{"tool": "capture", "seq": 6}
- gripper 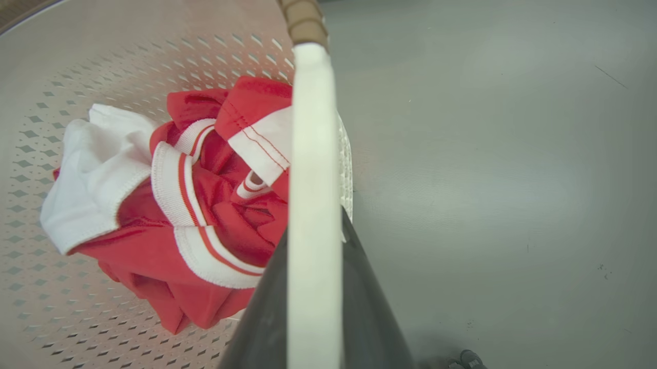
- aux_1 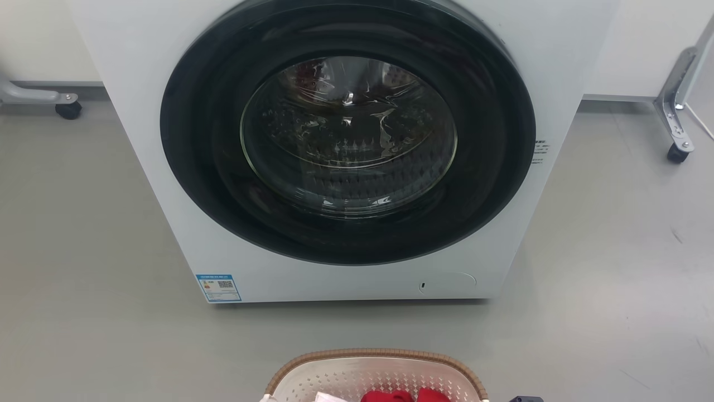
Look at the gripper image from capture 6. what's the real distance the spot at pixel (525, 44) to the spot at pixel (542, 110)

Around 9.8 cm

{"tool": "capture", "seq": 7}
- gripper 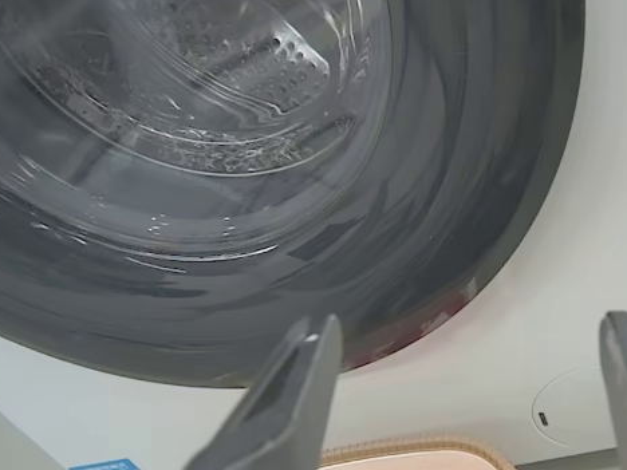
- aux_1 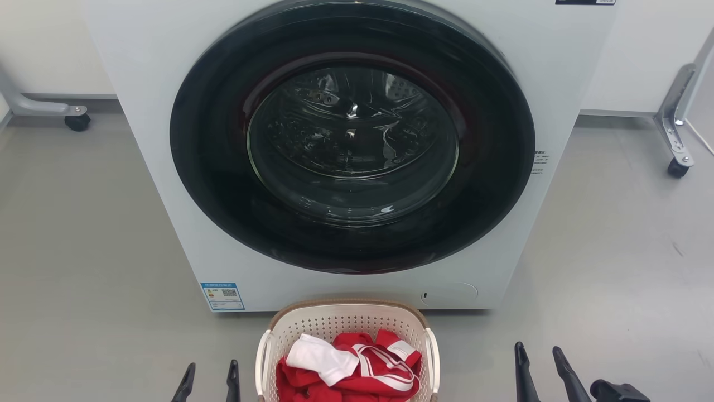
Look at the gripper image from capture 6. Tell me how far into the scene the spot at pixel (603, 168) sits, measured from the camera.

Around 29.1 cm

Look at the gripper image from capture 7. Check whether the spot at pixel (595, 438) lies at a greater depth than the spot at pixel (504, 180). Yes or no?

Yes

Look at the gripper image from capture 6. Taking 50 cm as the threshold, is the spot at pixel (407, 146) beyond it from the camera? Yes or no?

No

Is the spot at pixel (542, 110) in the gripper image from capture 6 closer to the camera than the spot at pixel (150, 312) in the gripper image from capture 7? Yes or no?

Yes

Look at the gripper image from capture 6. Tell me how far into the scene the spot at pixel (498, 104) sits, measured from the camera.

Around 32.9 cm

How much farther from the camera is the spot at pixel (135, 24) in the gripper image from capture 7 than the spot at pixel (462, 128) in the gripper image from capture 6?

13.7 cm

